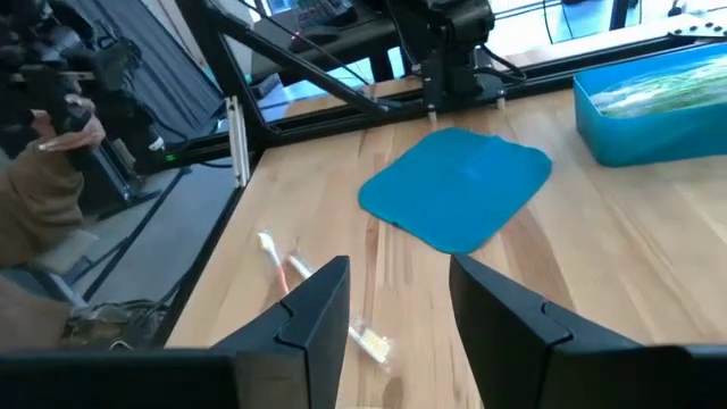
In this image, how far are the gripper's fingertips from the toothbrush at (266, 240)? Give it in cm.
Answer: Around 37.3 cm.
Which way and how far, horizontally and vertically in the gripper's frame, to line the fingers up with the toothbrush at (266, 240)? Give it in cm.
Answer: 14.1 cm to the left, 14.5 cm down.
